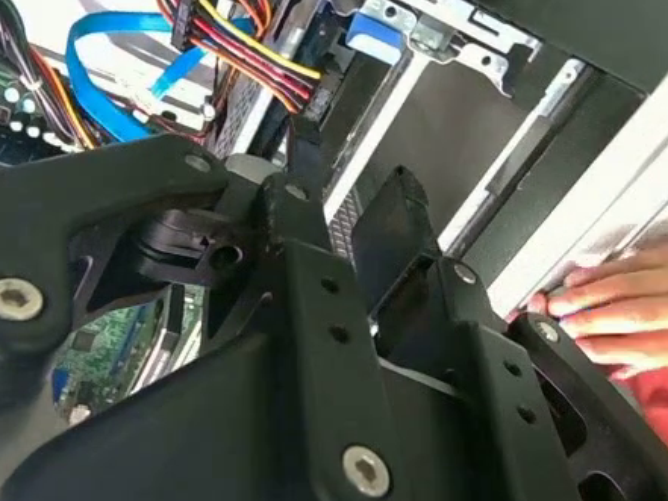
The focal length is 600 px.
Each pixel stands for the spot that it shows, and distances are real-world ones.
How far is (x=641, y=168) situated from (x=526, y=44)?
29.9 cm

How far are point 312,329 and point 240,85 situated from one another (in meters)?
0.195

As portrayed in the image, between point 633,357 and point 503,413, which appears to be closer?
point 503,413

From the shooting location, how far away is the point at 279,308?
0.090 meters

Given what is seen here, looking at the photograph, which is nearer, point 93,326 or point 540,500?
point 540,500

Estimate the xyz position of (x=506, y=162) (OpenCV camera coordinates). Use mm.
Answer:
(59, -30, 205)

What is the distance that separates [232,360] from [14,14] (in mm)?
236

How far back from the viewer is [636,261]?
1.507 ft

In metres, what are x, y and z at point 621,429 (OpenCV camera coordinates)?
(0.047, 0.029, 0.103)

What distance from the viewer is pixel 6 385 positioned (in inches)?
2.59

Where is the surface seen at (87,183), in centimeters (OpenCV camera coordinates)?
(-3.8, -1.0, 9.0)

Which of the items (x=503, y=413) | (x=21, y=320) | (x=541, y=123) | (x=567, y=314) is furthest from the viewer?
(x=567, y=314)

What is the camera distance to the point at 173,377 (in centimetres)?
7.5

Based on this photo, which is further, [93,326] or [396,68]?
[93,326]

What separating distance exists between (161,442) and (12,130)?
12.57 inches

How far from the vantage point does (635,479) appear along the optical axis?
9.7cm

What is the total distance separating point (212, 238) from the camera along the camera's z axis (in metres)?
0.111

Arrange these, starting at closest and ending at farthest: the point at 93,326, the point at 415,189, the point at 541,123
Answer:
the point at 415,189
the point at 541,123
the point at 93,326

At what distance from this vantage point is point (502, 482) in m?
0.077

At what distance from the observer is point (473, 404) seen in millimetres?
92

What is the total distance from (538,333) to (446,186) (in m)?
0.153

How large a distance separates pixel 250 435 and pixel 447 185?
20.9 centimetres

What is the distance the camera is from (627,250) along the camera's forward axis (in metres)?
0.481
